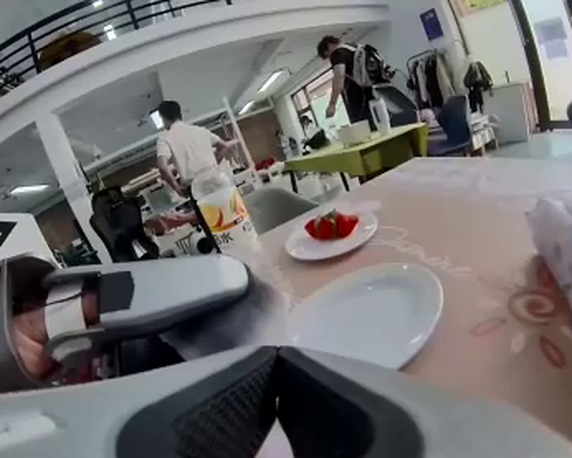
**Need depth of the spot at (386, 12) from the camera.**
The camera is 331.0cm from the spot at (386, 12).

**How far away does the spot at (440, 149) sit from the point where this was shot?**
The camera is 198.0cm from the spot at (440, 149).

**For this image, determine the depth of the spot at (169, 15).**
Its depth is about 244.2cm.

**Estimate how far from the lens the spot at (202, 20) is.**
That's 235.6cm.

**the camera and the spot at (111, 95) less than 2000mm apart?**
no

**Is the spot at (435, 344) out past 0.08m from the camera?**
yes

